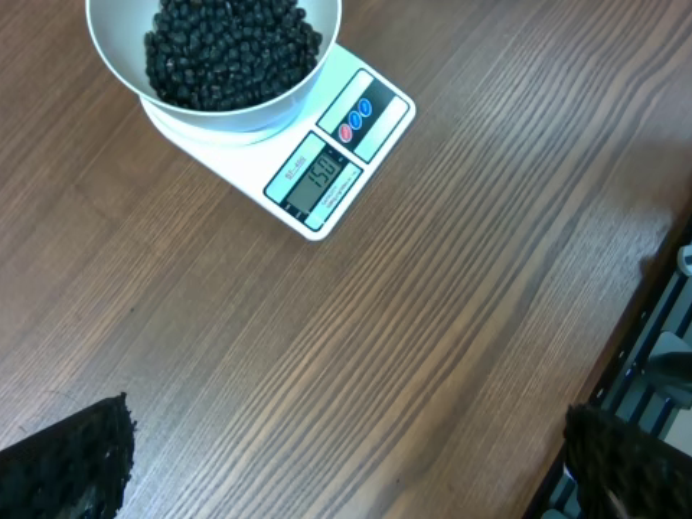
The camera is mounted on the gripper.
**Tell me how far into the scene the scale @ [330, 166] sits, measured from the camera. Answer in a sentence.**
The scale @ [330, 166] has a depth from the camera of 38.6 centimeters.

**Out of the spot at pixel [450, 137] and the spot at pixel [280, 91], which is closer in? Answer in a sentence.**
Comparing the spot at pixel [450, 137] and the spot at pixel [280, 91], the smaller distance from the camera belongs to the spot at pixel [280, 91].

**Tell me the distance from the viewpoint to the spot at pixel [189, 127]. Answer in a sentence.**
The camera is separated from the spot at pixel [189, 127] by 34.6 centimeters.

